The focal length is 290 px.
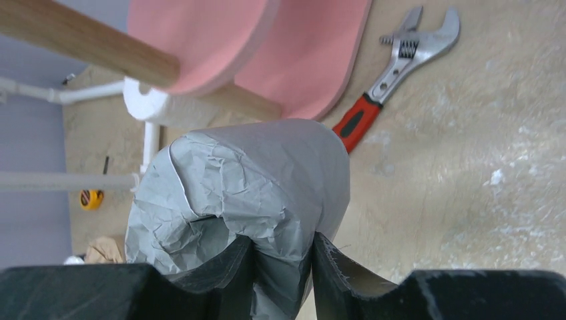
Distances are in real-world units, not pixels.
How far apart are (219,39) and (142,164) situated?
0.437 metres

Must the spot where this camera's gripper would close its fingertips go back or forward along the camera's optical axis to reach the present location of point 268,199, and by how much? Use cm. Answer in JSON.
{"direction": "back", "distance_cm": 2.7}

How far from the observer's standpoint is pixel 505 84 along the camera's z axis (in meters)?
0.291

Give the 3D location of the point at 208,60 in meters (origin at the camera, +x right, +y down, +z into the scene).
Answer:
(-0.063, -0.082, 0.230)

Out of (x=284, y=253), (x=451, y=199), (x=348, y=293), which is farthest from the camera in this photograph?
(x=451, y=199)

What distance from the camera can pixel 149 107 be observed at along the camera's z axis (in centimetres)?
41.6

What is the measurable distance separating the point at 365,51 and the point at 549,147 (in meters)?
0.218

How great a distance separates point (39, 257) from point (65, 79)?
459 millimetres

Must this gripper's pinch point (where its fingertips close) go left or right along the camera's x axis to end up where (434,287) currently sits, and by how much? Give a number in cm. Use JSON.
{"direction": "right", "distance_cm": 2.0}

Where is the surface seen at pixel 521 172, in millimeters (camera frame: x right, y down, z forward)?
(229, 8, 280)

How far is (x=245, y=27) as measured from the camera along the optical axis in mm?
213

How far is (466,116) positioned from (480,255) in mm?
145

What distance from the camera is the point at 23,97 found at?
0.720 m

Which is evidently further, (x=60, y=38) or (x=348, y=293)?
(x=60, y=38)

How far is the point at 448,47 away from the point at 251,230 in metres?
0.309

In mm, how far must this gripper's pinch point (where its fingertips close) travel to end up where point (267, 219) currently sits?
30

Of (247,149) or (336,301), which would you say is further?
(247,149)

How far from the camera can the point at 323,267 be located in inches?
4.06

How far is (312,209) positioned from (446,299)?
0.105m

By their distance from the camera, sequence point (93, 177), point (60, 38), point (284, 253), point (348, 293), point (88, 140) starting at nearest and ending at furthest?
point (348, 293) < point (284, 253) < point (60, 38) < point (93, 177) < point (88, 140)

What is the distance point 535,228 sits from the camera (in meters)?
0.272

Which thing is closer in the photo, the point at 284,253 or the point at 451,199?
the point at 284,253

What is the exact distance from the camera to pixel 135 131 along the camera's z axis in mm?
597

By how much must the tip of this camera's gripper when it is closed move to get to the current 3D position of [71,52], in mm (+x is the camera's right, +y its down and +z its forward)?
(-136, -107, 37)

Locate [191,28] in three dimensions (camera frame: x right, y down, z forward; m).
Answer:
(-0.082, -0.114, 0.243)

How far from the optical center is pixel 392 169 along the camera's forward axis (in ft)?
1.118

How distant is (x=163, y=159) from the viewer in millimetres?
139
